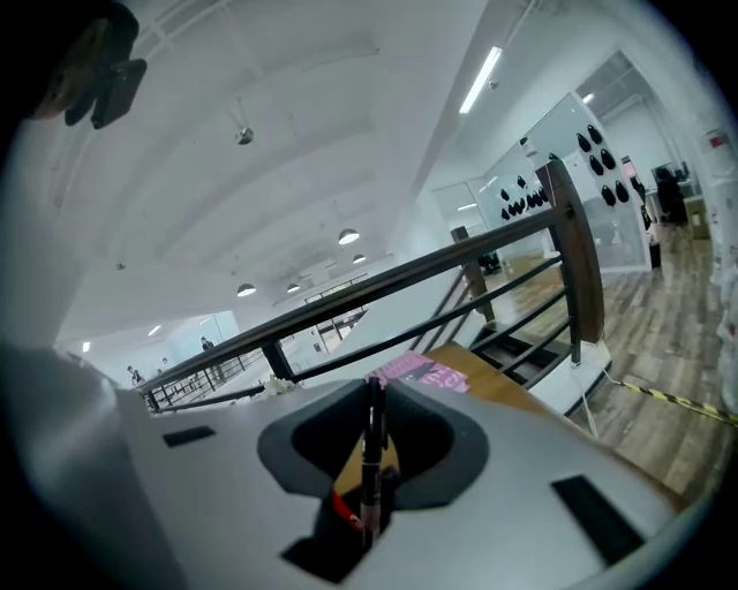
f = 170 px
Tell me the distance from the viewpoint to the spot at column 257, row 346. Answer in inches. 22.5 in.
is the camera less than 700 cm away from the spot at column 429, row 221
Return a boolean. True
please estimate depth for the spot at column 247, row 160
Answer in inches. 78.6 in.
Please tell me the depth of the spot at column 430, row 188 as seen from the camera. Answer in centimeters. 321.1 cm.
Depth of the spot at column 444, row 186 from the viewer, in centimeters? 324.9 cm.
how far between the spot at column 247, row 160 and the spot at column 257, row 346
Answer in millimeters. 3184 mm.
